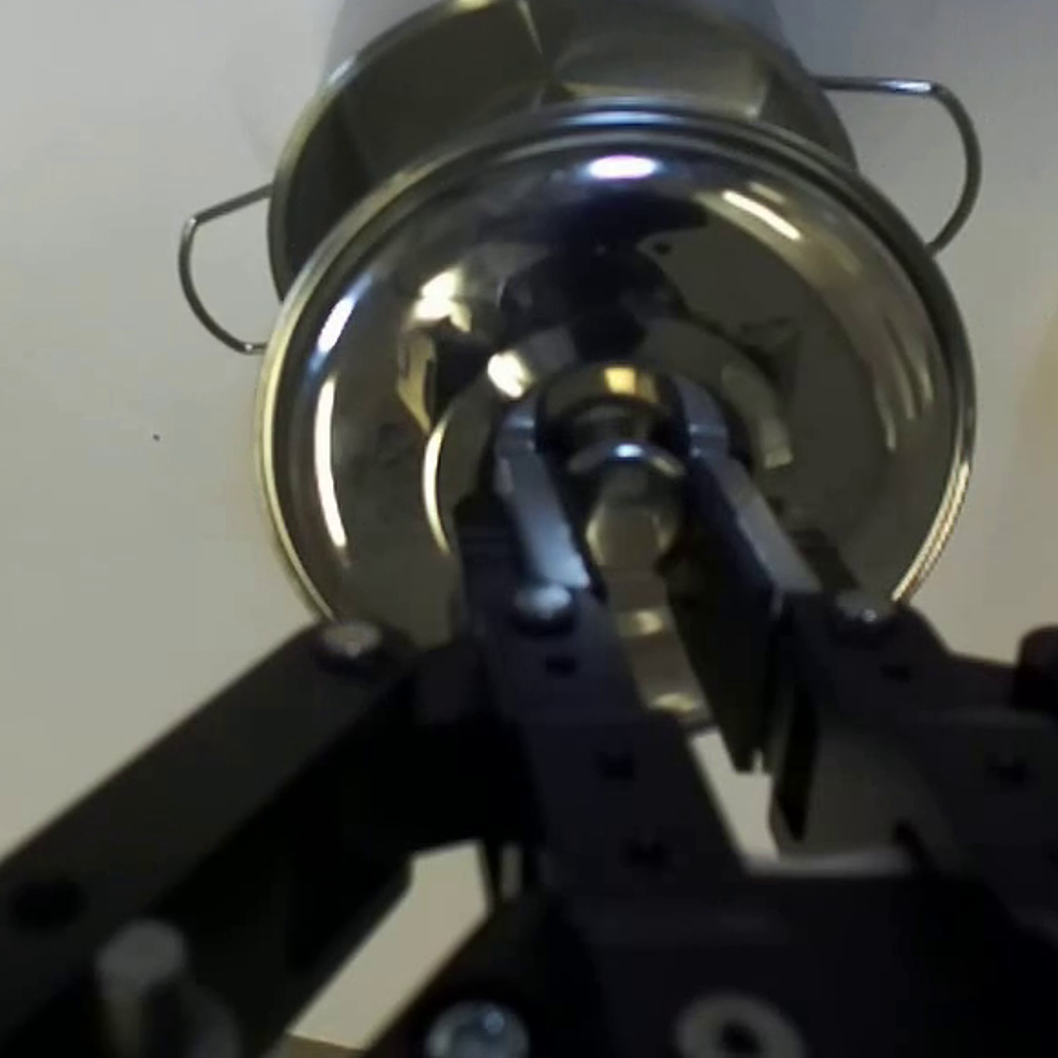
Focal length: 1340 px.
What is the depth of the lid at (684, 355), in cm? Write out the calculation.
Actual span ≈ 9.7 cm
Edges: (261, 394), (961, 331)
Span in the image = √((961 − 261)² + (394 − 331)²) = 703 px
Depth = focal length × actual span / span in the image = 1340 × 9.7 / 703 = 18.5 cm
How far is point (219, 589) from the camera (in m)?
0.380
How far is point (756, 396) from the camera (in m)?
0.184
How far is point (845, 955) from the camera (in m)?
0.087
